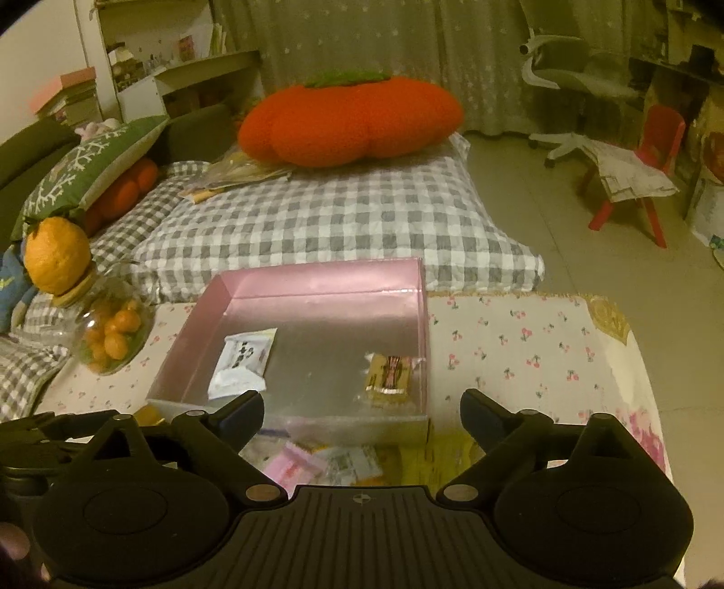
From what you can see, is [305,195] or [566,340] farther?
[305,195]

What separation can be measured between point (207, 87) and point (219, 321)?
6.117ft

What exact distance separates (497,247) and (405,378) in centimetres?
19.8

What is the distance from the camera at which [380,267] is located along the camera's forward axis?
371 mm

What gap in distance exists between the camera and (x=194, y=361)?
33.6 cm

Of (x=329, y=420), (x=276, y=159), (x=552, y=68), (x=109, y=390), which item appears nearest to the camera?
(x=329, y=420)

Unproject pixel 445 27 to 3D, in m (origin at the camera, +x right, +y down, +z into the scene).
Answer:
(0.430, -1.473, 1.242)

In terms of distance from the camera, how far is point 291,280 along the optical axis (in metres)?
0.395

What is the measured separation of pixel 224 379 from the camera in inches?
11.95

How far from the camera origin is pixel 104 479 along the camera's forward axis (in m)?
0.048

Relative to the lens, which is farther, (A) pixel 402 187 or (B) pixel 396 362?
(A) pixel 402 187

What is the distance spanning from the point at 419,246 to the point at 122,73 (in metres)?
1.611

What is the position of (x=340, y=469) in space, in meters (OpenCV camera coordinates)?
(-0.017, 0.121, 0.241)

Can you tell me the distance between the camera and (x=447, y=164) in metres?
0.500

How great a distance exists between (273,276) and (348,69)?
1.726 metres

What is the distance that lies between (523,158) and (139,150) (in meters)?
1.630

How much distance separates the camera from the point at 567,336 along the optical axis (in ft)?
1.025

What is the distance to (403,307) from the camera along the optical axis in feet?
1.211

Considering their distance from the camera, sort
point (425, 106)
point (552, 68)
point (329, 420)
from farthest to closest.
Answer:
point (552, 68) → point (425, 106) → point (329, 420)

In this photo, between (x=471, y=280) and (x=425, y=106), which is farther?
(x=425, y=106)

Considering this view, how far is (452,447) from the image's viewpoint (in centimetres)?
23.7

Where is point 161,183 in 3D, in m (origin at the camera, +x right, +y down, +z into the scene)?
(-0.511, -0.328, 0.700)

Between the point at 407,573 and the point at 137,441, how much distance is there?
68mm
